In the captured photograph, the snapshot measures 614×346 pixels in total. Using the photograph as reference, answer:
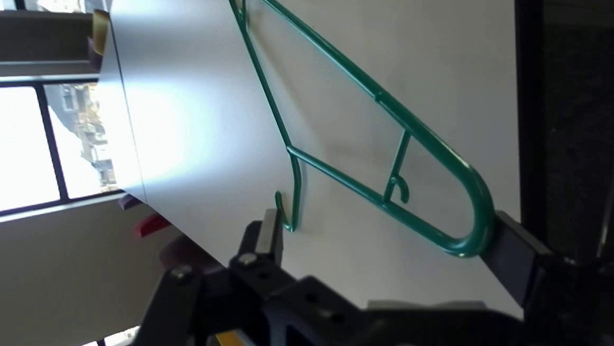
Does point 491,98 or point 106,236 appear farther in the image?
point 106,236

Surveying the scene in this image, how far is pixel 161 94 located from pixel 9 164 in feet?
9.284

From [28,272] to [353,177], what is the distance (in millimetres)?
3444

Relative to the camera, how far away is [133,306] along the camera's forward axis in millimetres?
3265

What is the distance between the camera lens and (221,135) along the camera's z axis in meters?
0.572

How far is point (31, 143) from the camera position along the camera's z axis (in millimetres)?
2939

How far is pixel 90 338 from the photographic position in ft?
10.181

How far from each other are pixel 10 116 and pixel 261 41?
335.9 centimetres

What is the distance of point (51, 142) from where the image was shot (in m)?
3.008

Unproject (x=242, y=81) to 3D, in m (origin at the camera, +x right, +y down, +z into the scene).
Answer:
(-0.083, -0.118, 0.468)

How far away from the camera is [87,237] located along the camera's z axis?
3.028m

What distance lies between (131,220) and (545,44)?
137.27 inches

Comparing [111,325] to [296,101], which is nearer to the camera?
[296,101]

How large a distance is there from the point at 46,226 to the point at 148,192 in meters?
2.112

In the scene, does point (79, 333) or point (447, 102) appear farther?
point (79, 333)

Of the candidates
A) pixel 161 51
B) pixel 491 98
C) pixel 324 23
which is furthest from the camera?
pixel 161 51

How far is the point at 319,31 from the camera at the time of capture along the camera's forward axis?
31.2 centimetres

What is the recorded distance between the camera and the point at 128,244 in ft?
10.473

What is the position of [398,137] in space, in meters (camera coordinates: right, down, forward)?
(0.065, -0.025, 0.258)

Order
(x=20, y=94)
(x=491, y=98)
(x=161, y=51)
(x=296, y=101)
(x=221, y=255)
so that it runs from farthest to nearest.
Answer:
1. (x=20, y=94)
2. (x=161, y=51)
3. (x=221, y=255)
4. (x=296, y=101)
5. (x=491, y=98)

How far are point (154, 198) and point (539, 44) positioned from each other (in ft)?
4.180

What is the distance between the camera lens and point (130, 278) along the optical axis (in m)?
3.224

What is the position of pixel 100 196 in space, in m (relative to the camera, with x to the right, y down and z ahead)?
(-1.790, 0.204, 3.141)
